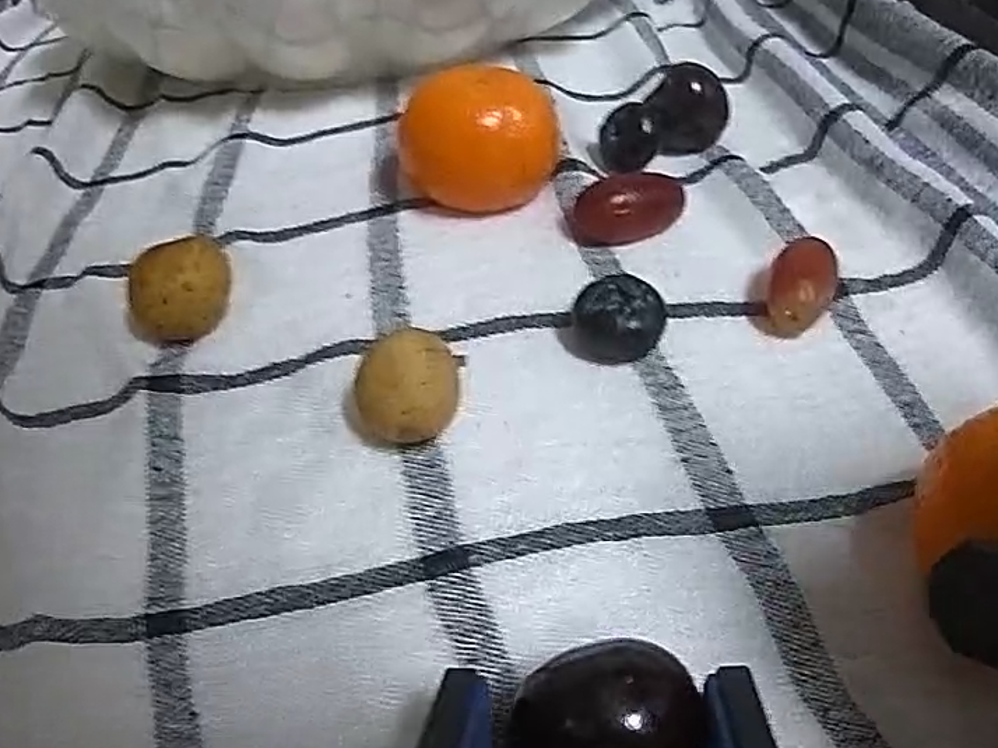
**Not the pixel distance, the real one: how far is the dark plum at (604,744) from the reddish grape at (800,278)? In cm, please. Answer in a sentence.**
The distance of the dark plum at (604,744) from the reddish grape at (800,278) is about 12.8 cm.

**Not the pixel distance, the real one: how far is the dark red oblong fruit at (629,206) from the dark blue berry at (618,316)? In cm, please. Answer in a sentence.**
The distance of the dark red oblong fruit at (629,206) from the dark blue berry at (618,316) is about 4.8 cm.

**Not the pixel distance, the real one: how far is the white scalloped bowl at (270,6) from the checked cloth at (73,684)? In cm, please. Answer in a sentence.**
The distance of the white scalloped bowl at (270,6) from the checked cloth at (73,684) is about 20.5 cm.

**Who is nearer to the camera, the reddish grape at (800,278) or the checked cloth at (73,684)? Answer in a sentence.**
Comparing the reddish grape at (800,278) and the checked cloth at (73,684), the smaller distance from the camera belongs to the checked cloth.

